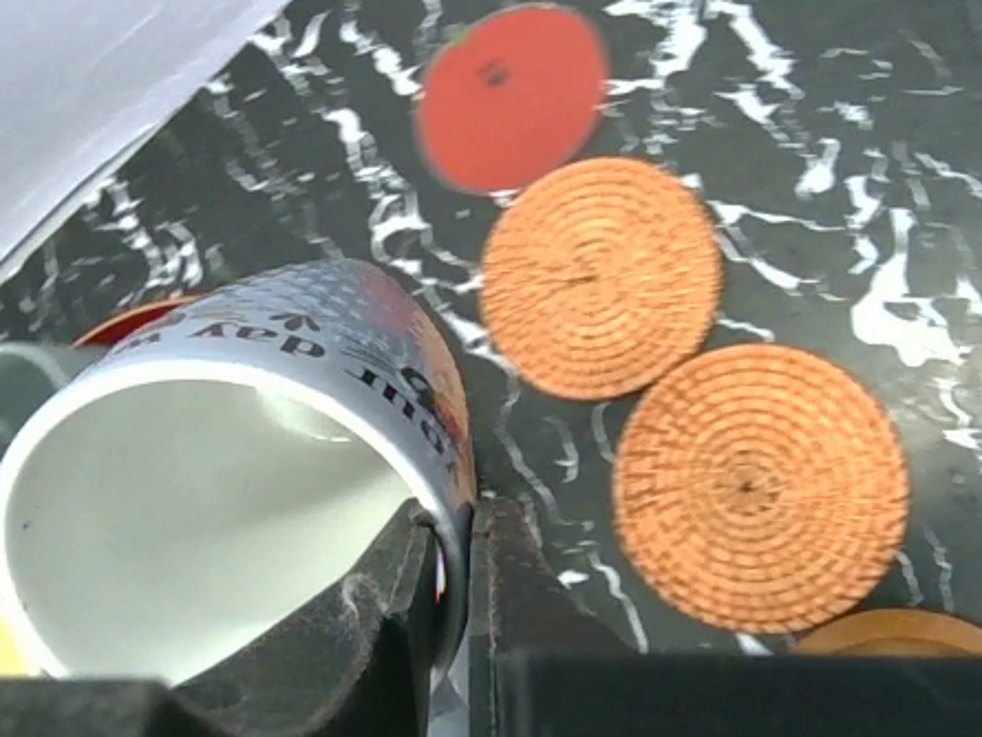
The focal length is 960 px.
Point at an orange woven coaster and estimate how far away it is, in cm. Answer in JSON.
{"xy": [601, 261], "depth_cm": 38.3}
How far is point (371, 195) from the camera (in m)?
0.434
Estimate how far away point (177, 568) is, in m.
0.161
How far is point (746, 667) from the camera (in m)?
0.034
